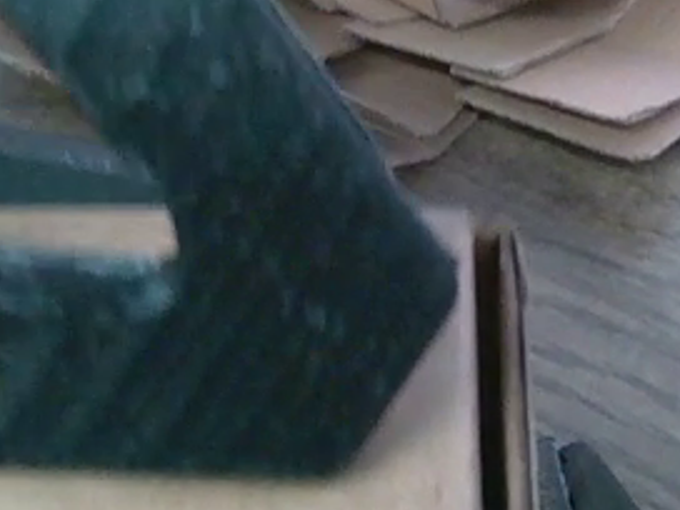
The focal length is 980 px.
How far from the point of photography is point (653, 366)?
0.21 m

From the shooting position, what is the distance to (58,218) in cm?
8.3

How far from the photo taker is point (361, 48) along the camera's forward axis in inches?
11.45

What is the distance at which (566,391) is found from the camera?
213 millimetres

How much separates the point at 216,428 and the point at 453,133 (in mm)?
227

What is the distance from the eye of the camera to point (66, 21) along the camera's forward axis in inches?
1.77

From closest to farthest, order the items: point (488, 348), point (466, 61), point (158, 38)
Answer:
point (158, 38), point (488, 348), point (466, 61)

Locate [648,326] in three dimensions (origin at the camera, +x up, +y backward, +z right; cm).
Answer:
(-1.7, -22.1, 7.1)

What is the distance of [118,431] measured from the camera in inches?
2.05

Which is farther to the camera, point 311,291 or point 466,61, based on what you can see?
point 466,61

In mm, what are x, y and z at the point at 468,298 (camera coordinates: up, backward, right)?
(-3, -67, 9)

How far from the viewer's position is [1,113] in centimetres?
31.6

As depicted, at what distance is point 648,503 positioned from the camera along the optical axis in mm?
193

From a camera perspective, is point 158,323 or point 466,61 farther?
point 466,61

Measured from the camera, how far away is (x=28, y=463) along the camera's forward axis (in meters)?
0.05

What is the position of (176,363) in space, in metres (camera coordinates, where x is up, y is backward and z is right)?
(-0.005, -0.051, -0.008)

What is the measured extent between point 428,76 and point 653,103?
7.1 cm

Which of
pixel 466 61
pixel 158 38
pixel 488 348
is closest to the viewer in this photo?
pixel 158 38

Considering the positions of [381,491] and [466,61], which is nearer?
[381,491]

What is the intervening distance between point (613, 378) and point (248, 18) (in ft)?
0.60

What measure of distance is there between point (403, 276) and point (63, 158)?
0.04 m

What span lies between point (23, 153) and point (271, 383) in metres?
0.04

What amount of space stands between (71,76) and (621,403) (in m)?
0.18
